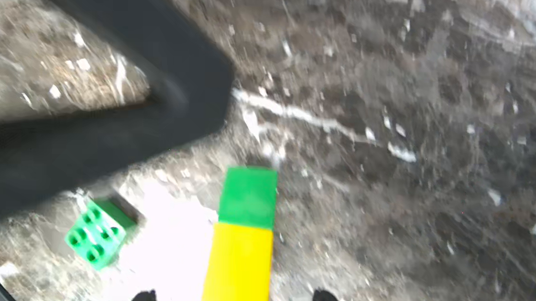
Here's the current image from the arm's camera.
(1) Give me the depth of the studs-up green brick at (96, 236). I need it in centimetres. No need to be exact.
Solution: About 22 centimetres from the camera.
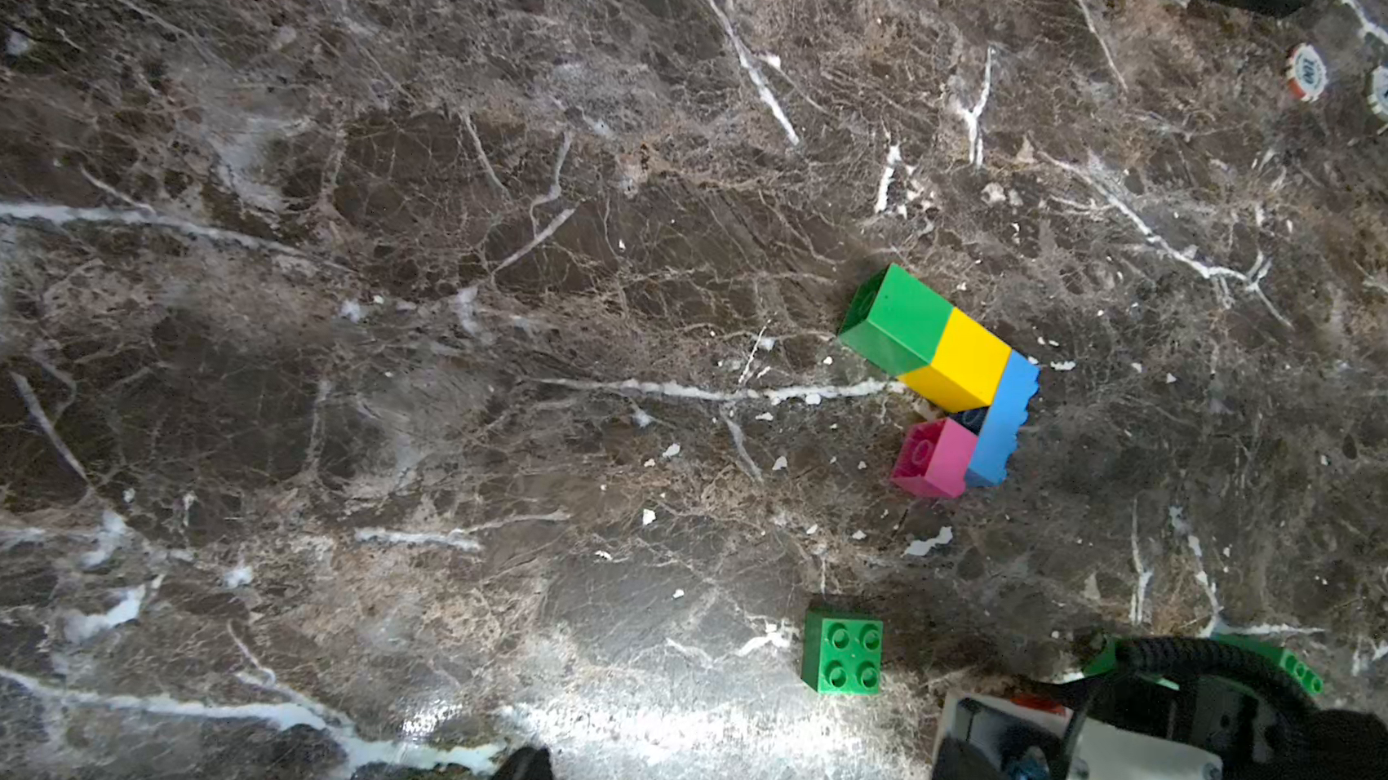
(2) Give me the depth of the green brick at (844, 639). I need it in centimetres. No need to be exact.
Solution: About 25 centimetres from the camera.
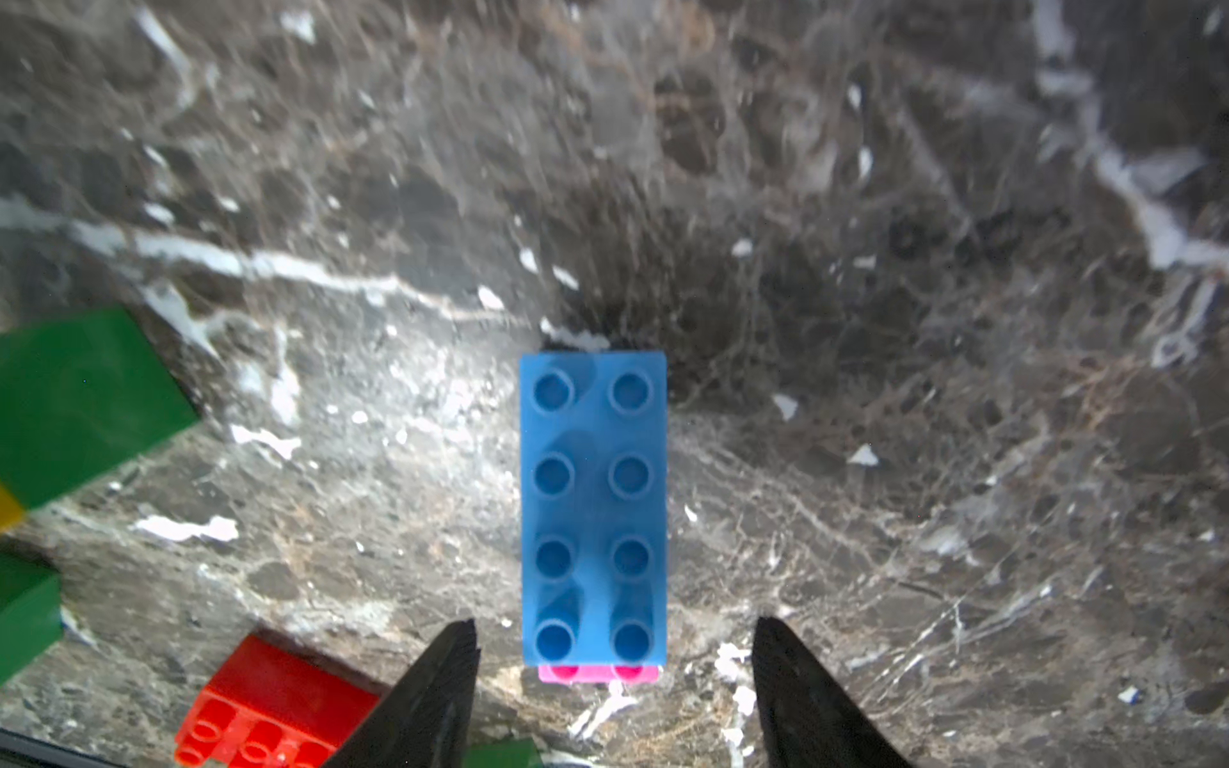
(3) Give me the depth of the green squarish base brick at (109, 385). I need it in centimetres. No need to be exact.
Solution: About 10 centimetres from the camera.
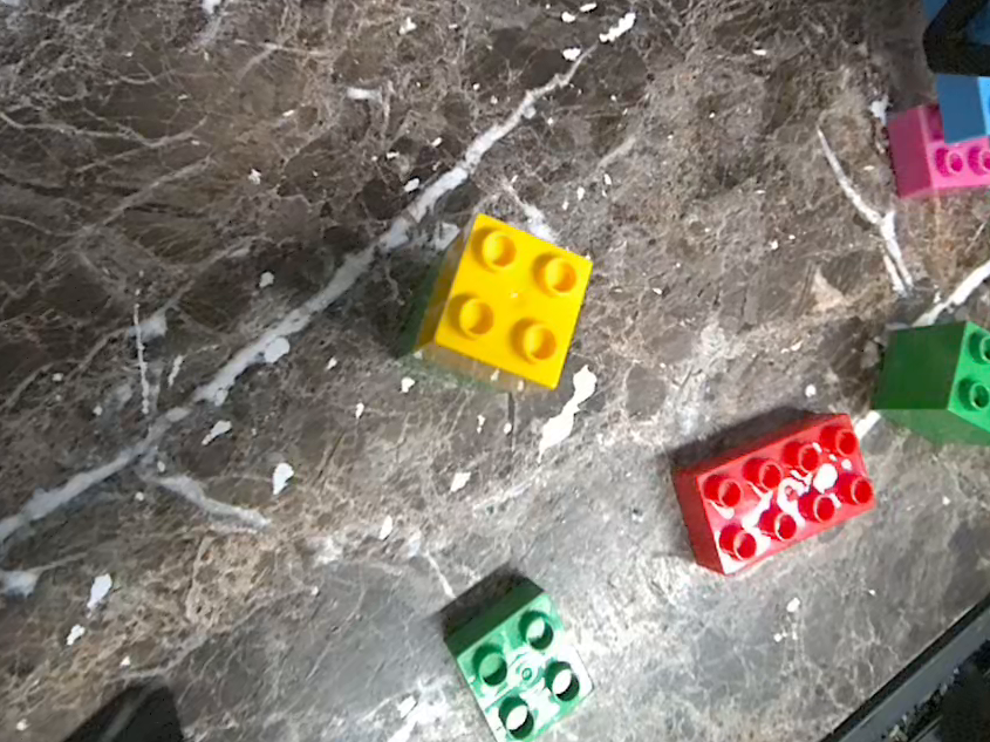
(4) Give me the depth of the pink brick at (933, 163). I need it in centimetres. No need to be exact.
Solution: About 31 centimetres from the camera.
